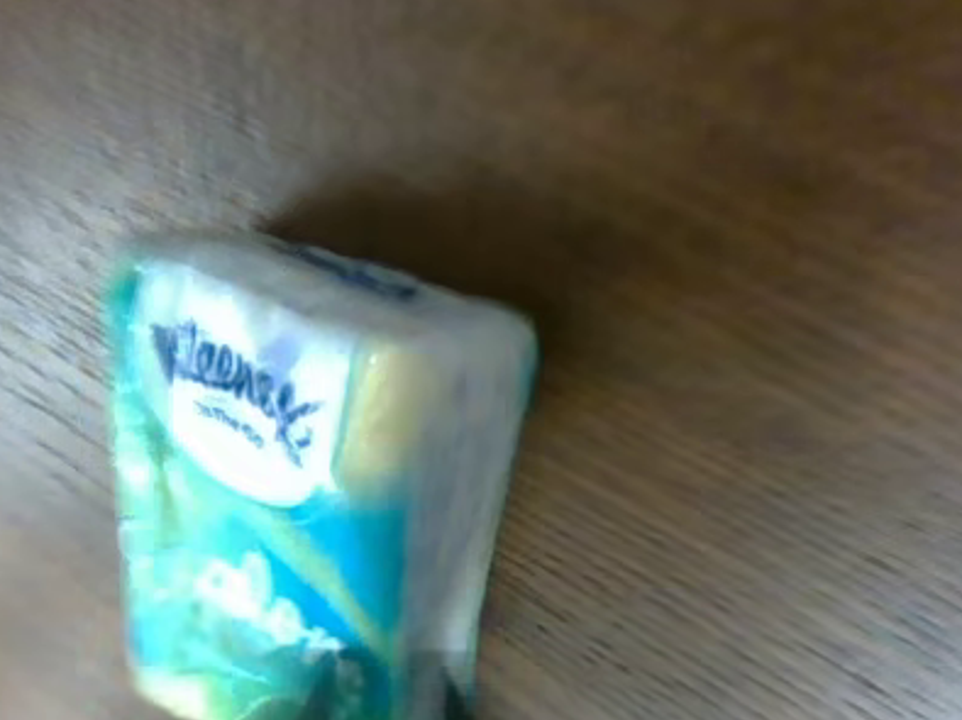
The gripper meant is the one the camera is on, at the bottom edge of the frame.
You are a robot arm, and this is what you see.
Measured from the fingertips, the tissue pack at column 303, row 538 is 1.1 in away.
